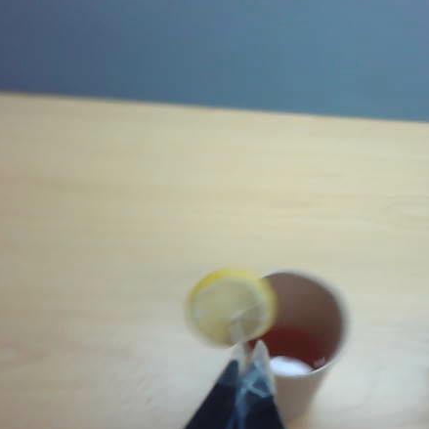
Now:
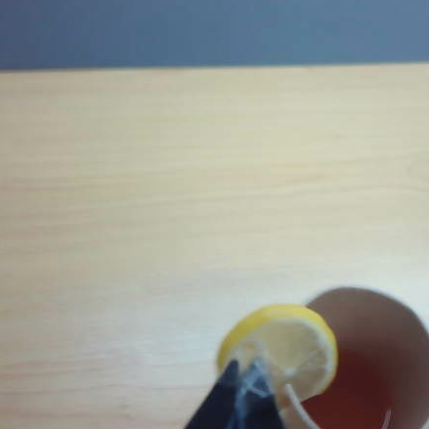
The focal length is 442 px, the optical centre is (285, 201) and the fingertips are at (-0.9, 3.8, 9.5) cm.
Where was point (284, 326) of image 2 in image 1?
[233, 284]
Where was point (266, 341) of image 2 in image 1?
[219, 292]
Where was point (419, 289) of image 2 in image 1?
[372, 302]
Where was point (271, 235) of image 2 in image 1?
[257, 246]
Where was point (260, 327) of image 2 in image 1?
[217, 282]
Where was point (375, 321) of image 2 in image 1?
[310, 302]
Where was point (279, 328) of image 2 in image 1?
[230, 285]
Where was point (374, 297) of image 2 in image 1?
[310, 283]
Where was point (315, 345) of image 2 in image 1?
[254, 301]
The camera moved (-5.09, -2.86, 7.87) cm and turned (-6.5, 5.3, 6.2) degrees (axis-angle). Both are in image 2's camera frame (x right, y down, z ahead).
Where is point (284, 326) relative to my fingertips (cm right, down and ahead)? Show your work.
Match in image 1: (233, 284)
Lens distortion: small
Corrected for the turn = (233, 284) rotated by (6.5, -5.3, -6.2) degrees = (199, 241)
Parallax in x = 199 - 284 = -85 px
Pixels from centre = 199 - 285 = -86 px
Depth = (focal length * move right - pixels from centre * move ahead) / parallax = (442 * (-5.09) - (-86) * 7.87) / (-85) = (-2249.78 - (-676.82)) / (-85) = -1572.96 / (-85) = 18.5 cm
Right of the camera = (x - centre x) * depth / focal length = (284 - 285) * 18.5 / 442 = 0.0 cm
Down from the camera = (y - centre y) * depth / focal length = (326 - 201) * 18.5 / 442 = 5.2 cm
Offset = (right, down, depth) - fingertips = (0.0, 5.2, 18.5) - (-0.9, 3.8, 9.5) = (0.9, 1.4, 9.0) cm
Between the fingers? no
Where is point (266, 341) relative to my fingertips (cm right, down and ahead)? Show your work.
Match in image 1: (219, 292)
Lens distortion: small
Corrected for the turn = (219, 292) rotated by (6.5, -5.3, -6.2) degrees = (186, 251)
Parallax in y = 251 - 341 = -90 px
Pixels from centre = 251 - 201 = 50 px
Depth = (focal length * move down - pixels from centre * move ahead) / parallax = (442 * (-2.86) - 50 * 7.87) / (-90) = (-1264.12 - 393.5) / (-90) = -1657.62 / (-90) = 18.4 cm
Right of the camera = (x - centre x) * depth / focal length = (266 - 285) * 18.4 / 442 = -0.8 cm
Down from the camera = (y - centre y) * depth / focal length = (341 - 201) * 18.4 / 442 = 5.8 cm
Offset = (right, down, depth) - fingertips = (-0.8, 5.8, 18.4) - (-0.9, 3.8, 9.5) = (0.1, 2.0, 8.9) cm
Between the fingers? no
